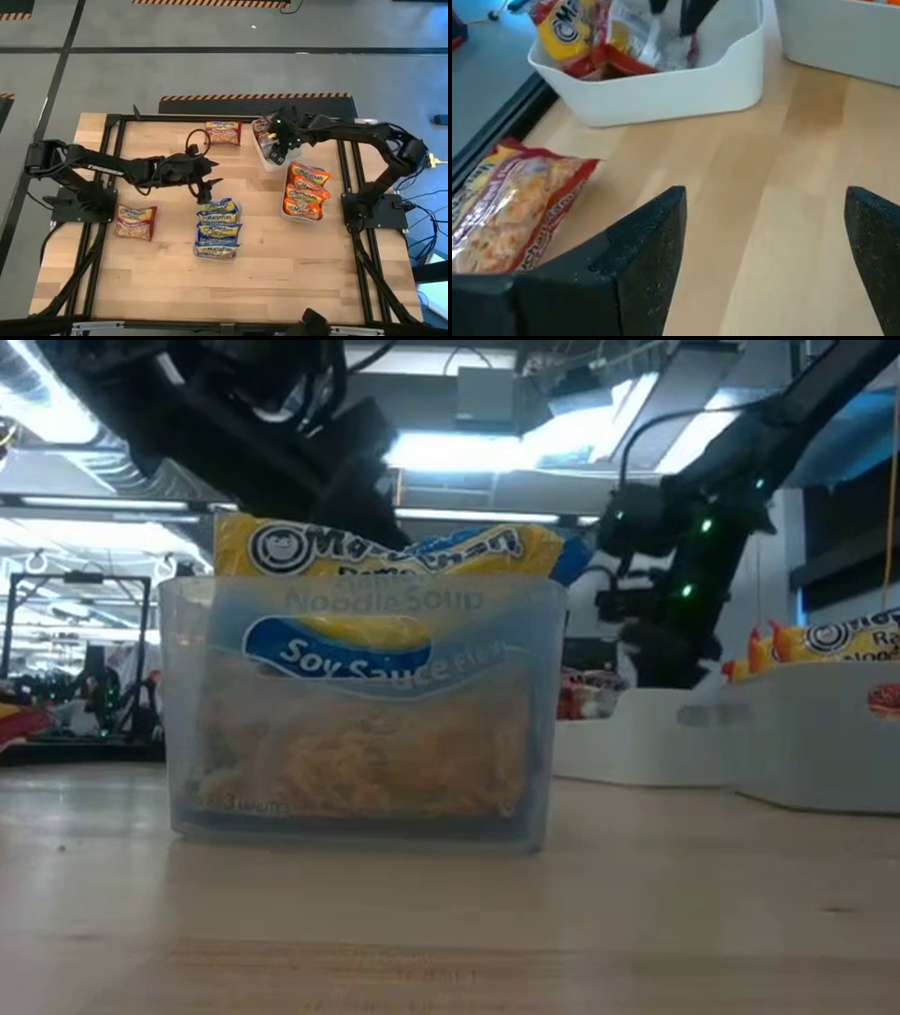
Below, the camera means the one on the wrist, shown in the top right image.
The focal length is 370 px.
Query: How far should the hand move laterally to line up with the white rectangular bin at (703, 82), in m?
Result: left by 0.033
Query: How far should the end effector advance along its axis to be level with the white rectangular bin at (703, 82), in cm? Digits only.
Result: 20.4
